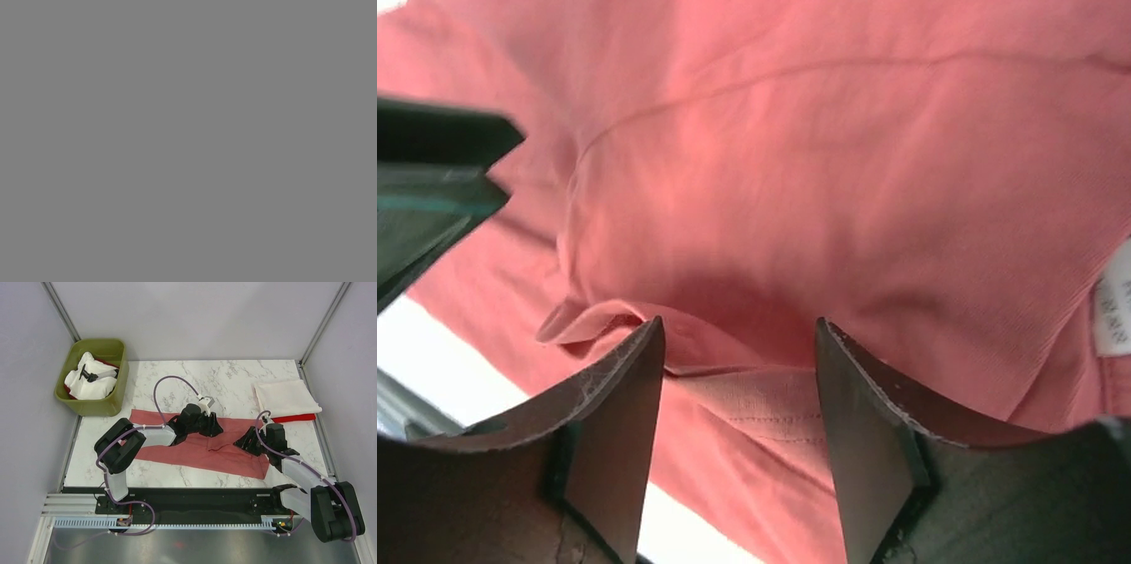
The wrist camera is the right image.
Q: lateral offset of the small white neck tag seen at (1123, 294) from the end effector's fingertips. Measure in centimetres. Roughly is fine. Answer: Around 9 centimetres to the right.
